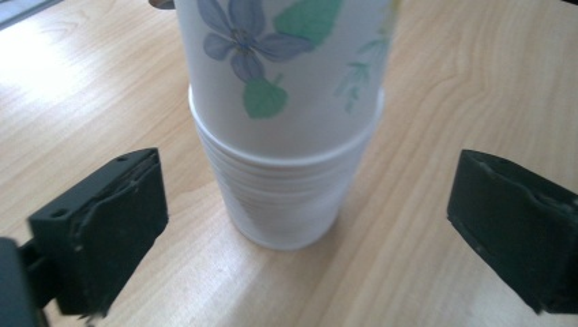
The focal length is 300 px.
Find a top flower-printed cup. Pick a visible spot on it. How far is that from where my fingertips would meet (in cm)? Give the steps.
Where the fingertips would meet: at (315, 168), depth ≈ 11.2 cm
Top flower-printed cup: at (286, 61), depth ≈ 6.8 cm
Forward = object depth - fingertip depth = 6.8 - 11.2 = -4.4 cm
Right of the fingertips ≈ -1.0 cm
Down from the fingertips ≈ -2.5 cm
Distance = √(forward² + right² + down²) = √((-4.4)² + (-1.0)² + (-2.5)²) = 5.2 cm
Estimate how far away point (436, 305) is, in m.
0.16
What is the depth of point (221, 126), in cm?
9.3
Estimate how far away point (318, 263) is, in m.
0.17
